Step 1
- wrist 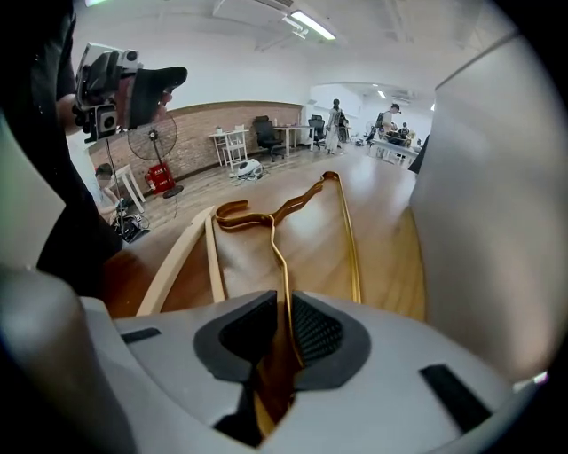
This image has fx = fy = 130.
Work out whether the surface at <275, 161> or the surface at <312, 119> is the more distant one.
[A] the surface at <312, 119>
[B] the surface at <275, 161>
[A] the surface at <312, 119>
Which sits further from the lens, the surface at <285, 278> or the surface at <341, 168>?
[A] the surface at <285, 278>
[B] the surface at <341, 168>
[B] the surface at <341, 168>
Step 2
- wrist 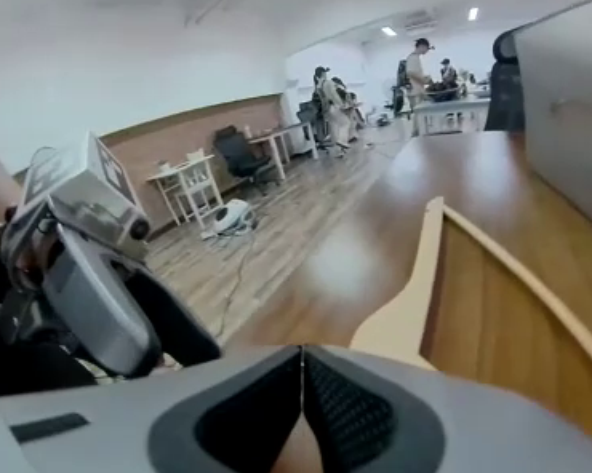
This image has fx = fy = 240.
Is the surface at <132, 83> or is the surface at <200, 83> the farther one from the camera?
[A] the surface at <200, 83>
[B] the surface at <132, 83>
[A] the surface at <200, 83>
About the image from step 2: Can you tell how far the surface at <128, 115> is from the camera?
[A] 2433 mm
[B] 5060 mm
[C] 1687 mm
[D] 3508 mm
[A] 2433 mm
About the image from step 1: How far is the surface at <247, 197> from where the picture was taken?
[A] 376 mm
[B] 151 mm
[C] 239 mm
[C] 239 mm
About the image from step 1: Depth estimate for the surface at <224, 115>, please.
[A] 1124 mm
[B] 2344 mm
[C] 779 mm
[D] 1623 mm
[B] 2344 mm
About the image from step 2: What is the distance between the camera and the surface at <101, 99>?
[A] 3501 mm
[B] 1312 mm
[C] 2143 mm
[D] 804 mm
[C] 2143 mm
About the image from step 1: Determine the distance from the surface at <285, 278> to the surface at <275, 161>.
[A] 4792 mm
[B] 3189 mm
[B] 3189 mm
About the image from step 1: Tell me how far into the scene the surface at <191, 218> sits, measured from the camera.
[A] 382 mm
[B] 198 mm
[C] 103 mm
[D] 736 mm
[B] 198 mm
